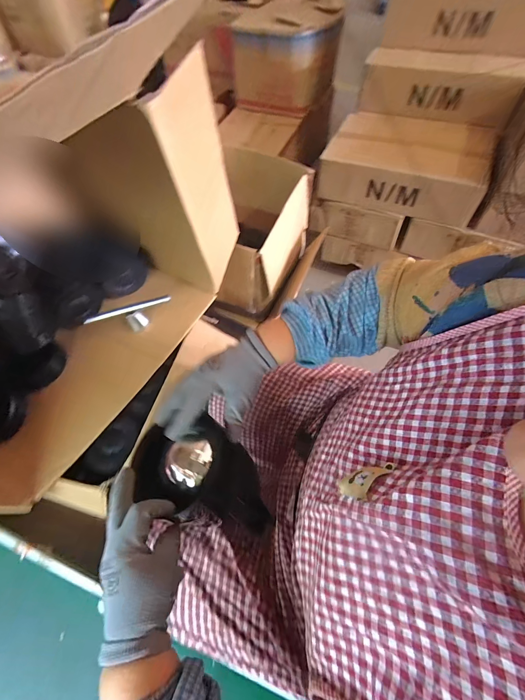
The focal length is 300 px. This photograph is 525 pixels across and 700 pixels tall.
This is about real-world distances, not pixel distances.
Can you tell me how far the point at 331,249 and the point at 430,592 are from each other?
5.345ft

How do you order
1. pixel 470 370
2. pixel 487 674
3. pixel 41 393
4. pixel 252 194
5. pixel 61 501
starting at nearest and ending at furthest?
pixel 487 674 < pixel 470 370 < pixel 61 501 < pixel 41 393 < pixel 252 194

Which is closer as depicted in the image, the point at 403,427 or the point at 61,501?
the point at 403,427

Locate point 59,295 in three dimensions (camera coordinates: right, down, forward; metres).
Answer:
(-0.481, -0.128, 0.720)

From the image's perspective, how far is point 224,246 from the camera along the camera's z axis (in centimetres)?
89.5

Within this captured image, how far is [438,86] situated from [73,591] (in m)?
2.202

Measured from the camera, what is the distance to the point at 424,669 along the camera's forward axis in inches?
7.34

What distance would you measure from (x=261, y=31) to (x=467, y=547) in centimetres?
235.9

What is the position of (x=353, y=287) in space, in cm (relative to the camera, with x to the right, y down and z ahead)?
(12.0, -8.3, 40.2)

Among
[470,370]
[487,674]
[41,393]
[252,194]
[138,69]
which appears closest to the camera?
[487,674]

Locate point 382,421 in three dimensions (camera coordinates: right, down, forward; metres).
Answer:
(0.113, 0.067, 0.286)

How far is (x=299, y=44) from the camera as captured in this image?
170.9cm

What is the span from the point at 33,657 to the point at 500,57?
2496mm

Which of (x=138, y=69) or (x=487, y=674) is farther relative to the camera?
(x=138, y=69)

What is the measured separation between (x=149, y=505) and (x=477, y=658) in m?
0.284

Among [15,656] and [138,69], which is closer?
[138,69]

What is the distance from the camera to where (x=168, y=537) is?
328 mm

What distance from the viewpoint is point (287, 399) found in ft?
1.748

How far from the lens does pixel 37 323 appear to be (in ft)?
2.208

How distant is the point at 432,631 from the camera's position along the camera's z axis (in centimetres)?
18.6

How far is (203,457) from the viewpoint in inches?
15.39

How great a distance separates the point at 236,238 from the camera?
89.7 centimetres

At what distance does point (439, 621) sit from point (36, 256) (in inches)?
34.37
